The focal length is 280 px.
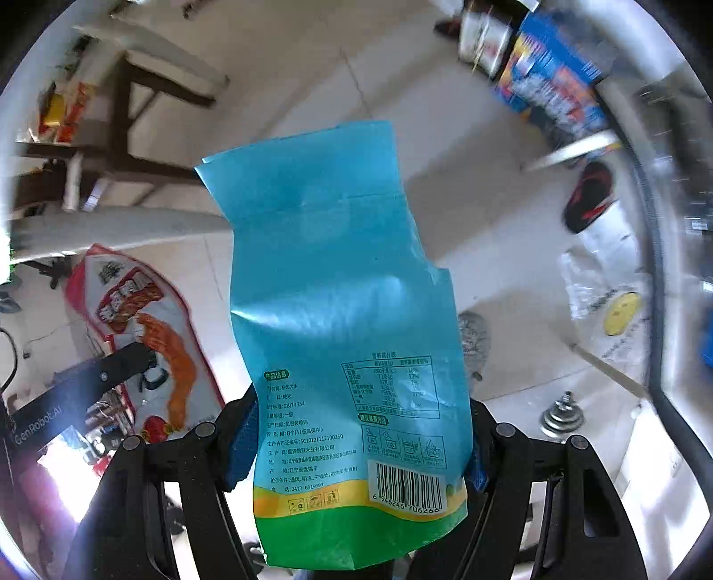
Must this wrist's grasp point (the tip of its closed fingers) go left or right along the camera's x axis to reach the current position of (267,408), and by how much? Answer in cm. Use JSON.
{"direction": "left", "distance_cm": 3.3}

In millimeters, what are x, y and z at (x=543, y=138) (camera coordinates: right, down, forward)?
(446, -386, 443)

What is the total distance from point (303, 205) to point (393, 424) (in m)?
0.089

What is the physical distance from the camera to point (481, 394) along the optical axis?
1.989ft

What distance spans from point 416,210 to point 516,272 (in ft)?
0.869

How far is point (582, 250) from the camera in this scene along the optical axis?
1.551 ft

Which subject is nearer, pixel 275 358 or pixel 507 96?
pixel 275 358

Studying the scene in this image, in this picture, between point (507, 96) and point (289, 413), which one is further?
point (507, 96)

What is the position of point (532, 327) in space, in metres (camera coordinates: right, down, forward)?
(0.417, 0.058, 0.545)

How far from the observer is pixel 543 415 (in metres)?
0.567

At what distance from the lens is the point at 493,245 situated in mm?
536

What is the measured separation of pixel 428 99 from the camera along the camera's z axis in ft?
1.628

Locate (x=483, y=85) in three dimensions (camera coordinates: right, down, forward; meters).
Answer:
(0.311, -0.525, 0.450)

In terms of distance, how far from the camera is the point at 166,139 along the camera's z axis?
701 mm

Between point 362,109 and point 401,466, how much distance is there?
69.5 cm

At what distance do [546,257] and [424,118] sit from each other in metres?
0.423

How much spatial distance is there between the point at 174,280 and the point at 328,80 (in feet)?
2.586

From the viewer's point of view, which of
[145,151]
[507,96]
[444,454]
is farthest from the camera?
[145,151]

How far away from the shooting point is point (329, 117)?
0.564m

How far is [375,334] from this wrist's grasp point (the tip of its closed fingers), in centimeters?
4.6

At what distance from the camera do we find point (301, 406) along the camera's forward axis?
90 millimetres

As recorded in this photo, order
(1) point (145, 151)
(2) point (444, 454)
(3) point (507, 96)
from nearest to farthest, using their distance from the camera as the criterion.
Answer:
(2) point (444, 454)
(3) point (507, 96)
(1) point (145, 151)

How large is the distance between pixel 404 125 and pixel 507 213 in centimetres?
30.6

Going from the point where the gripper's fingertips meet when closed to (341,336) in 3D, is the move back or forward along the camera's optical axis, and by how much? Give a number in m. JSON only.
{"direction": "back", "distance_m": 0.035}

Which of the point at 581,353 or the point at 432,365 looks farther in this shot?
the point at 581,353

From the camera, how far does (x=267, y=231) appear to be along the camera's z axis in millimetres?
106

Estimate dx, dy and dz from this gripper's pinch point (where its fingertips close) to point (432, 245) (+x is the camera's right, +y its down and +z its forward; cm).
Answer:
(16.7, -16.1, 44.3)
